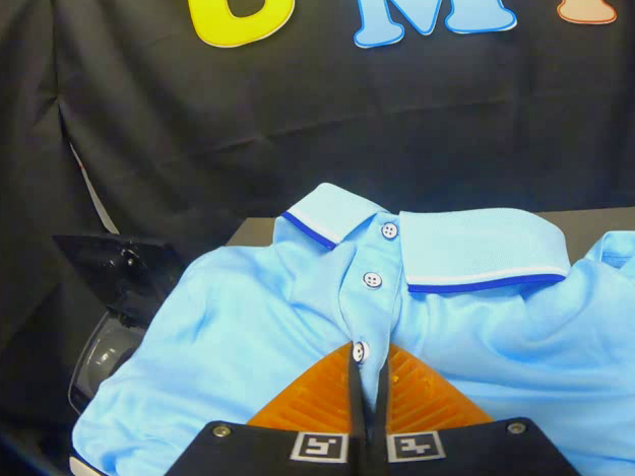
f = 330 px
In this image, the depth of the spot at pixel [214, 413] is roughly 136 millimetres.
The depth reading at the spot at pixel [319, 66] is 678 millimetres.
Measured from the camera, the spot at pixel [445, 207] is 824 millimetres away.
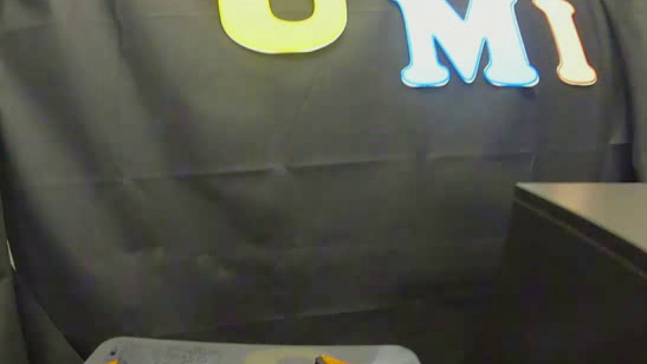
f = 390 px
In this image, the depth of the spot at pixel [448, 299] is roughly 933 millimetres.
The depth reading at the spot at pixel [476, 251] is 918 millimetres.
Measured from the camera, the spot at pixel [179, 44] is 720 millimetres away.
